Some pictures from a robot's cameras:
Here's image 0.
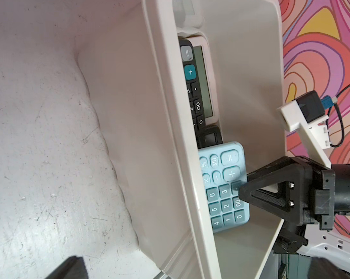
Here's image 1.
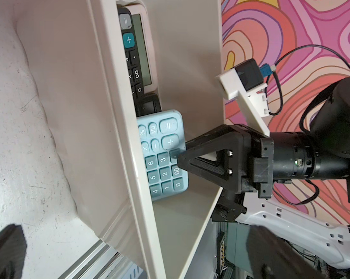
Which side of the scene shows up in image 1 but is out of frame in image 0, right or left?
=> right
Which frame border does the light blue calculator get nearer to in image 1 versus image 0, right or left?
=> left
